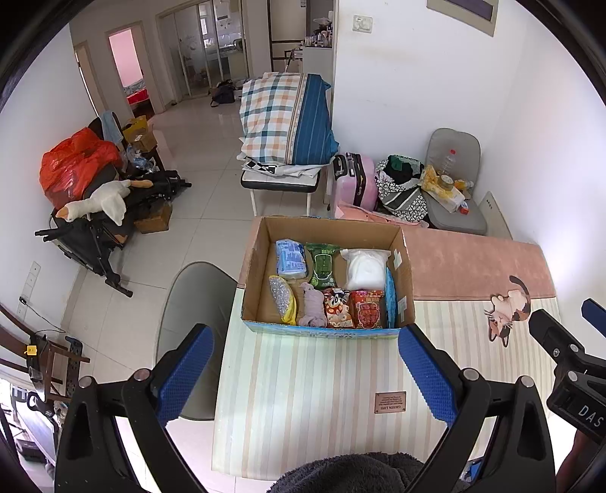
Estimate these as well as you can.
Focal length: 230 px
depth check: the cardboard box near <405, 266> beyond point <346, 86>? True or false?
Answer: False
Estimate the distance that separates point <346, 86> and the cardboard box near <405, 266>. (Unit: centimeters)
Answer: 93.1 centimeters
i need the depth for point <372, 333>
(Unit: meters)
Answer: 0.396 meters
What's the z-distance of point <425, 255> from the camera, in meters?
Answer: 0.574 meters
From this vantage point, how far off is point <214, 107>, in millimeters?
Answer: 2669 millimeters
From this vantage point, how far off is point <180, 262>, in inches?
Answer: 53.3 inches
